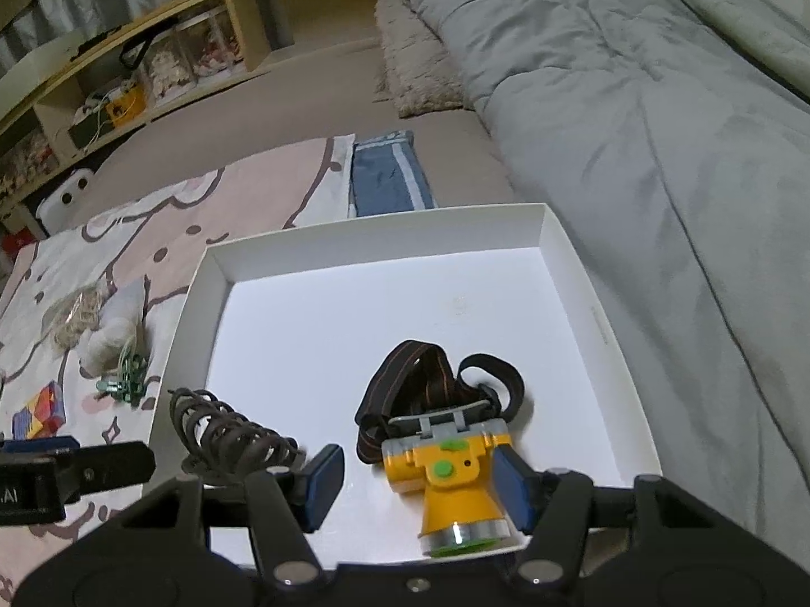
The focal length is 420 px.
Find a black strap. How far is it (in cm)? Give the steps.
Position in the image: (414, 381)
Edges: (356, 413), (509, 364)
Size in pixels = sqrt((509 - 356)^2 + (413 - 364)^2) = 161 px
Actual size: about 10.3 cm
Depth = focal length * actual size / size in pixels = 420 * 10.3 / 161 = 26.9 cm
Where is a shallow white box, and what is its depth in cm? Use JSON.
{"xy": [289, 320], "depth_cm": 35.4}
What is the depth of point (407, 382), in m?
0.26
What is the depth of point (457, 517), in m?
0.21
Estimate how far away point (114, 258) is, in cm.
47.2
